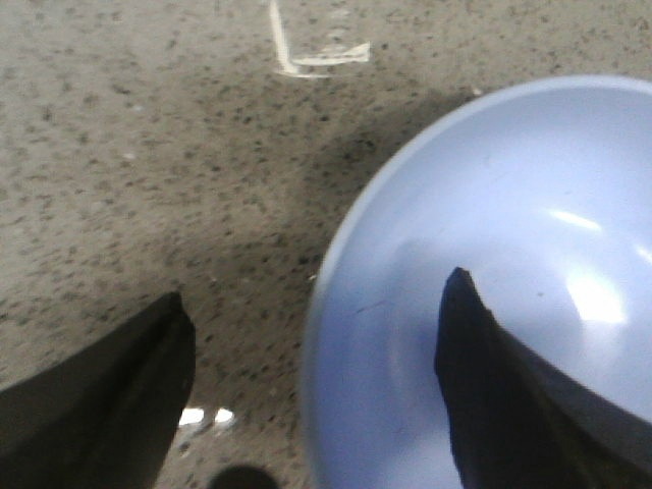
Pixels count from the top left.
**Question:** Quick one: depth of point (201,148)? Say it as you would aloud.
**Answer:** sixteen centimetres

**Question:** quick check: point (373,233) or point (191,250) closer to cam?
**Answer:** point (373,233)

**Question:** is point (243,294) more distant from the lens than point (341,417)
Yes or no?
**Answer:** yes

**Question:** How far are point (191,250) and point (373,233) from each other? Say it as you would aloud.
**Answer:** seven centimetres

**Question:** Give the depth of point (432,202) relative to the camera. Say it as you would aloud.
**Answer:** fourteen centimetres

